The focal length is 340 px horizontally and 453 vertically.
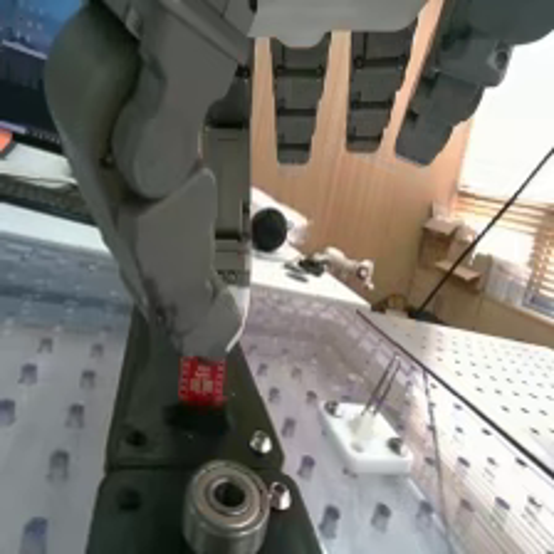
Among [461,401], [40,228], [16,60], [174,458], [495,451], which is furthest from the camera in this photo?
[16,60]

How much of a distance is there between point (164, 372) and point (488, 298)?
298.5 cm

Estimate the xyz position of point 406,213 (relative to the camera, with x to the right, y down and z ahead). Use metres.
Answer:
(1.186, -0.441, 3.182)

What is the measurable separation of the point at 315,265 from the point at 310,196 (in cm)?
183.5

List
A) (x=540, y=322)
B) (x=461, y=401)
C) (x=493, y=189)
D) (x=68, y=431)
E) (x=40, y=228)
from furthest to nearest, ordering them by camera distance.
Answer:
(x=493, y=189) > (x=540, y=322) > (x=40, y=228) > (x=461, y=401) > (x=68, y=431)

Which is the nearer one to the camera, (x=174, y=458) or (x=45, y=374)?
(x=174, y=458)

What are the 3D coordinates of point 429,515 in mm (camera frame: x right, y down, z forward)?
(66, 80, 150)

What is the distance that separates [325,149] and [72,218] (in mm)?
2235

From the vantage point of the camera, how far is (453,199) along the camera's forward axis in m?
3.330

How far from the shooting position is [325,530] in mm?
129

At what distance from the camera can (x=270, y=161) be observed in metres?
2.549

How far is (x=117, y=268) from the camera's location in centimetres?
31.6

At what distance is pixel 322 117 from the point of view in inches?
103.33

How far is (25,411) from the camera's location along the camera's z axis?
14.2cm

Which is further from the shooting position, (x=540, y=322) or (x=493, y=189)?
(x=493, y=189)

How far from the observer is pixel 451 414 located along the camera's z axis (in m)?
0.244

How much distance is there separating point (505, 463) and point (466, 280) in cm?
280.1

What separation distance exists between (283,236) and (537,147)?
281.9 centimetres

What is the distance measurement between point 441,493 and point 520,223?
311.9cm

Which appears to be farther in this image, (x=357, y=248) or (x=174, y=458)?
(x=357, y=248)

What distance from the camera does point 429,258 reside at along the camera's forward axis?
3202 mm

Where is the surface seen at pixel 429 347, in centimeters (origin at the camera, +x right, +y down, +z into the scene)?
(16.7, 6.1, 38.0)

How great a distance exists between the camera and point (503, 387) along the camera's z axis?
334 mm
